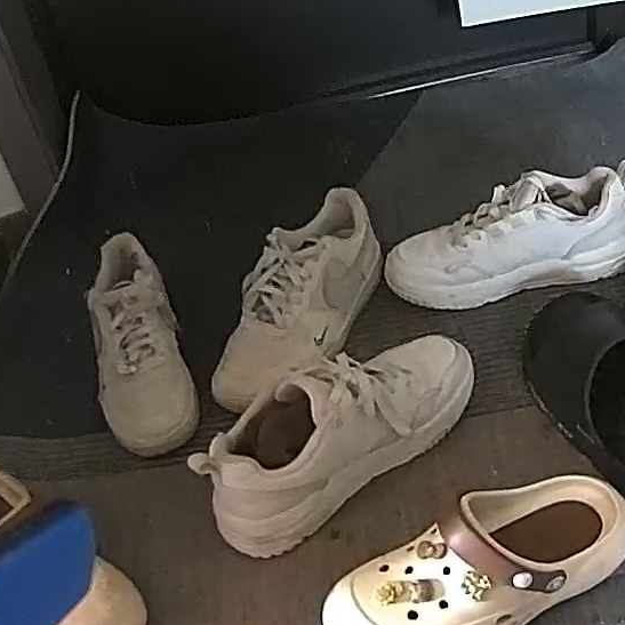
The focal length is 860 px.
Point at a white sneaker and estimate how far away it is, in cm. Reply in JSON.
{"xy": [537, 233], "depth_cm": 89.3}
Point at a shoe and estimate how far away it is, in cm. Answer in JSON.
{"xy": [335, 424], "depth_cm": 71.4}
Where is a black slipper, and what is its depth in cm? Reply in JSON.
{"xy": [594, 373], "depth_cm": 72.6}
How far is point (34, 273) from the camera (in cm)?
111.3
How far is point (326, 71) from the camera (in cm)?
134.0
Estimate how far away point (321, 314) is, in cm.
90.0
